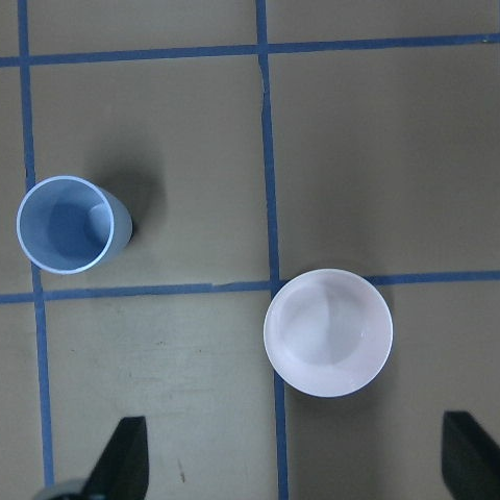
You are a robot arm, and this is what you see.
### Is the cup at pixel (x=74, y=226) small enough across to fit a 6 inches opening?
yep

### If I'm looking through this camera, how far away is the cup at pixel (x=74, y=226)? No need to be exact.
18 inches

